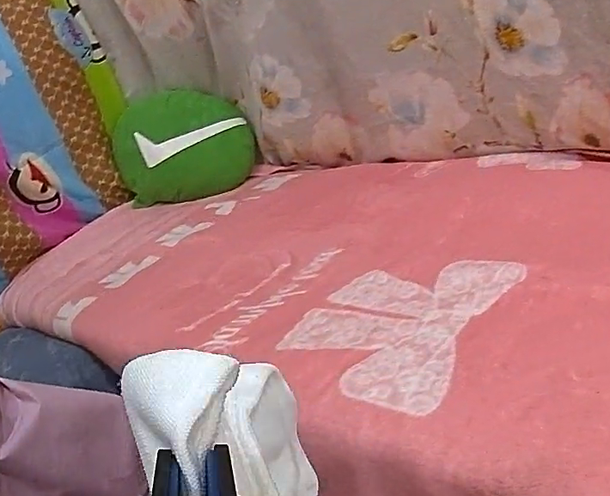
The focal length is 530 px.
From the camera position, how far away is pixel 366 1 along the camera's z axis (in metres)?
0.93

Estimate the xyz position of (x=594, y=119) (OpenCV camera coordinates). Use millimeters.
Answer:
(501, -236, 800)

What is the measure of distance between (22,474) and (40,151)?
114.5cm

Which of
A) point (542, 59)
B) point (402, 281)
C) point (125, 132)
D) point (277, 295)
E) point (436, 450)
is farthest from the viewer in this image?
point (125, 132)

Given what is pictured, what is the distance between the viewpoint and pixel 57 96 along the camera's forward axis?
3.775ft

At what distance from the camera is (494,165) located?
922 millimetres

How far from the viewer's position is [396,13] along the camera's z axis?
2.982ft

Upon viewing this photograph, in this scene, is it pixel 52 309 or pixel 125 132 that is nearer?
pixel 52 309

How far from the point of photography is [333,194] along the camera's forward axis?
100.2cm

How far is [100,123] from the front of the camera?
1.26m

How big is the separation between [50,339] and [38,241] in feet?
1.02

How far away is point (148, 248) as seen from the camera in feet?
3.38

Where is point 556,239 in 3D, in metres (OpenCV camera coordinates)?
(0.327, -0.023, 0.637)

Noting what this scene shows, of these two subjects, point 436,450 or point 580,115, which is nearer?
point 436,450

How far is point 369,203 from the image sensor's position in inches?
35.89

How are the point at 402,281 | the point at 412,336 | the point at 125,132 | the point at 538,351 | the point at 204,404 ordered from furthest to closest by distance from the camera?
the point at 125,132
the point at 402,281
the point at 412,336
the point at 538,351
the point at 204,404

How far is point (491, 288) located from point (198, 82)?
0.99 metres

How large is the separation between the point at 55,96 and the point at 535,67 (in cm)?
103.2

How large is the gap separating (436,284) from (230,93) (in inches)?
34.56

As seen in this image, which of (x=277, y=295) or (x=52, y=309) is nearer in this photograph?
(x=277, y=295)

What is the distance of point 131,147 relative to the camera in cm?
127.2

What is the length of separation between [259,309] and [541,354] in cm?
36.0

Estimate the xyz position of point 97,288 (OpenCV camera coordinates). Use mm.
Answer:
(-376, 68, 917)
